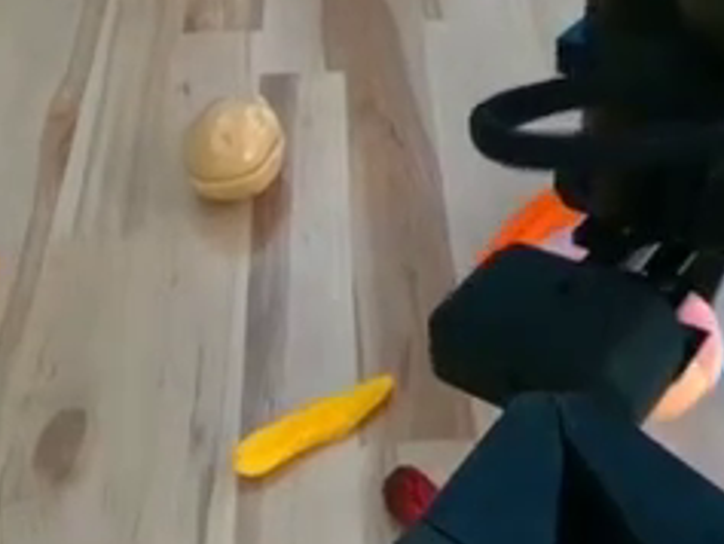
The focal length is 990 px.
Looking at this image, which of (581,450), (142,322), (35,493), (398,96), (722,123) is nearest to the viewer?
(581,450)

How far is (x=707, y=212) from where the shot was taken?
0.258m

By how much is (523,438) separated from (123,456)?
0.977 feet

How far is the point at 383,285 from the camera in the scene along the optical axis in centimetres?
41.9

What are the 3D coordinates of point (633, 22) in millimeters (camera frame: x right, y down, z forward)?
(67, -61, 237)

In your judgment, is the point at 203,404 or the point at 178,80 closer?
the point at 203,404

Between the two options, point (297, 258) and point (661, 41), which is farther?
point (297, 258)

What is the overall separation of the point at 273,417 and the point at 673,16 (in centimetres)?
21.4

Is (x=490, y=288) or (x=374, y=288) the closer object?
(x=490, y=288)

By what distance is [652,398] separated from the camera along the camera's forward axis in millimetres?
248

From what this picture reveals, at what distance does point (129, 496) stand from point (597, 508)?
0.975 ft

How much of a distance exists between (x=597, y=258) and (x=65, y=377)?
22.0 cm

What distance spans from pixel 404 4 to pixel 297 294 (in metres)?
0.226

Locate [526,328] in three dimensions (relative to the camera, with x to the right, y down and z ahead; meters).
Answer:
(0.042, 0.014, 0.249)

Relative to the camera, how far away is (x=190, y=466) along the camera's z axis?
36.3 centimetres

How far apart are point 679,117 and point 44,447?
253 millimetres

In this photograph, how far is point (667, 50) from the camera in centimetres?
23.4

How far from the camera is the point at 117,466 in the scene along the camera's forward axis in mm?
364

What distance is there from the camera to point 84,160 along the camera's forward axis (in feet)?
1.572

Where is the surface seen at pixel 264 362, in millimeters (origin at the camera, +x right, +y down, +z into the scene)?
(-37, 35, 393)

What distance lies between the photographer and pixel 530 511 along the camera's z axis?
0.075 meters

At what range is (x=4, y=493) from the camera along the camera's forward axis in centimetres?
35.9

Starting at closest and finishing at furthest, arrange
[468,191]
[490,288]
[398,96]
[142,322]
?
[490,288] → [142,322] → [468,191] → [398,96]
